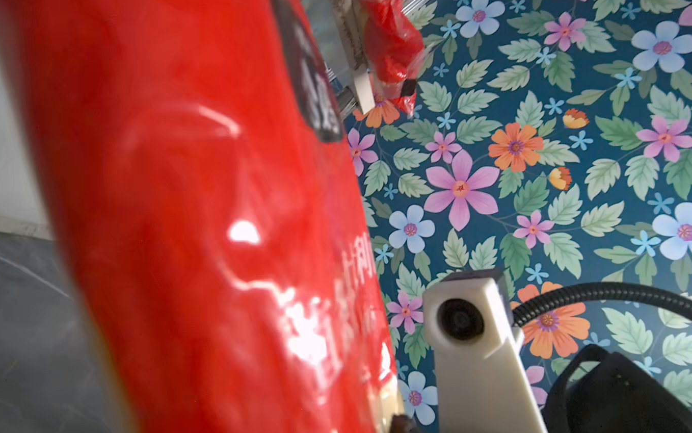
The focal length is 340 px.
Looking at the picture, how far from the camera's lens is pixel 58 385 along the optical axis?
246 mm

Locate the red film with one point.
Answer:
(184,194)

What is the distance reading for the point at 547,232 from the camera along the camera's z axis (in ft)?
2.11

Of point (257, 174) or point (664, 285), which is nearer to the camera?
point (257, 174)

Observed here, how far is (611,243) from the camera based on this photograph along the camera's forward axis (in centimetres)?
62.1

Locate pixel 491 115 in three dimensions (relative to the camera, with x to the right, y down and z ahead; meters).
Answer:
(0.272, -0.177, 0.701)

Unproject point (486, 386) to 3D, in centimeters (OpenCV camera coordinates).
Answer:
(6.9, 8.0, 17.4)

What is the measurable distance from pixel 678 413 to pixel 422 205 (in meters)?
0.52

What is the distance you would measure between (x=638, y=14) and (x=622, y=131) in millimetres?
203

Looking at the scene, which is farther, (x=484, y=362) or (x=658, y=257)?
(x=658, y=257)

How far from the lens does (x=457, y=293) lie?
0.561 ft

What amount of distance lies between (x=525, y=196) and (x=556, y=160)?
0.255 ft

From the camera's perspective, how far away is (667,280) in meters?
0.60

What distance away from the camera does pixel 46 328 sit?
0.26 meters

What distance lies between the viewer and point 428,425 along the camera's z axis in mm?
625

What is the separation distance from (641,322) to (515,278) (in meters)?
0.19

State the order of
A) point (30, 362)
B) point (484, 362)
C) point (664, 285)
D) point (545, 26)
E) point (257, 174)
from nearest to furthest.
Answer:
1. point (257, 174)
2. point (484, 362)
3. point (30, 362)
4. point (664, 285)
5. point (545, 26)

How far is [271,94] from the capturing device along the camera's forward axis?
5.7 cm
